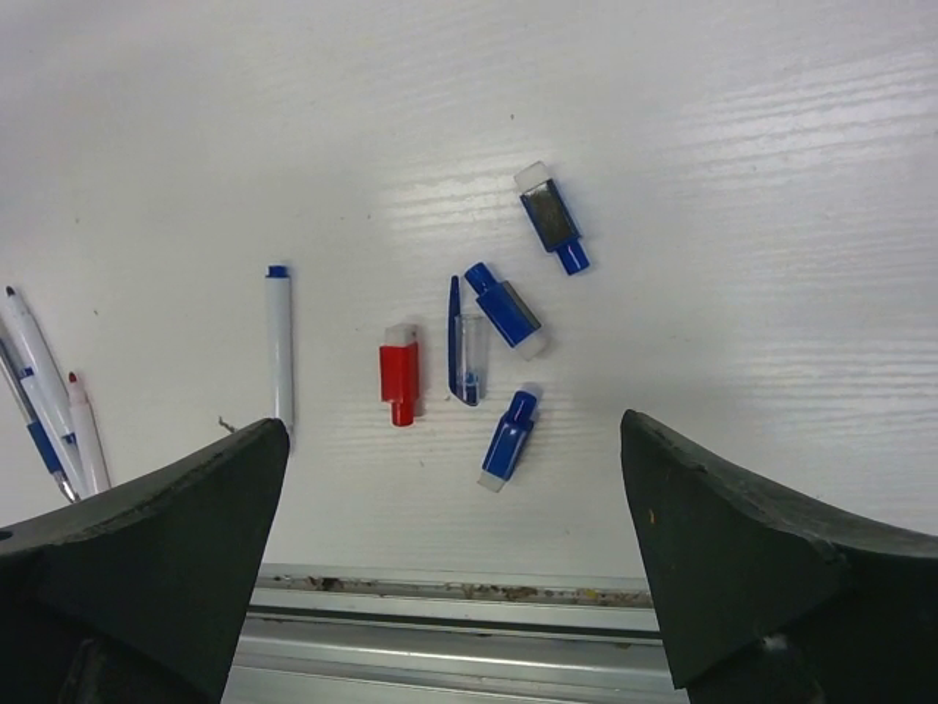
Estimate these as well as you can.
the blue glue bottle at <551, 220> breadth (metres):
0.012
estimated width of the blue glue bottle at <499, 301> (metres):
0.013
